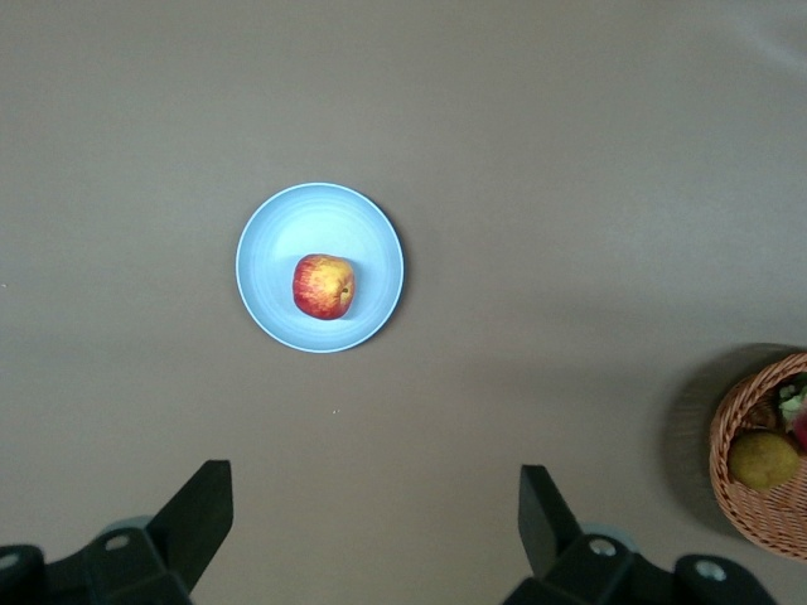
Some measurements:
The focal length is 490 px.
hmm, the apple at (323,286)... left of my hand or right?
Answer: I'm going with left.
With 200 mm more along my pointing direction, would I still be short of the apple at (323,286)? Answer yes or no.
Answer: yes
